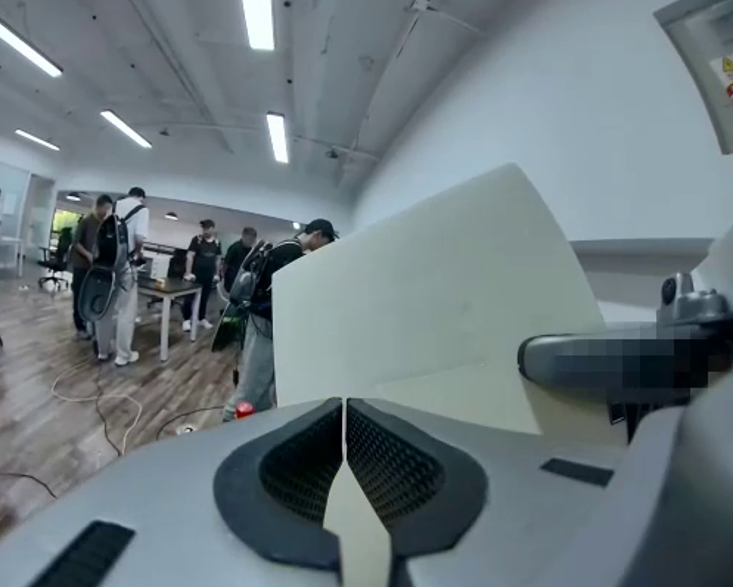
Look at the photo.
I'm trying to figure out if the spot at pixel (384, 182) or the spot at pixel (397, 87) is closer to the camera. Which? the spot at pixel (397, 87)
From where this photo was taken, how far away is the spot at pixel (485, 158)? 1.03m
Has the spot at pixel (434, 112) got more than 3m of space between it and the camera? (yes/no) no
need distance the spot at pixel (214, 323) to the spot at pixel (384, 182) 3.23m
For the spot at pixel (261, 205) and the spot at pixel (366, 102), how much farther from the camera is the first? 1.83m
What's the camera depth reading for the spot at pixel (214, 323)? 2.97m
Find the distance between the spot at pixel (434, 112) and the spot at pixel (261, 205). 3.56m
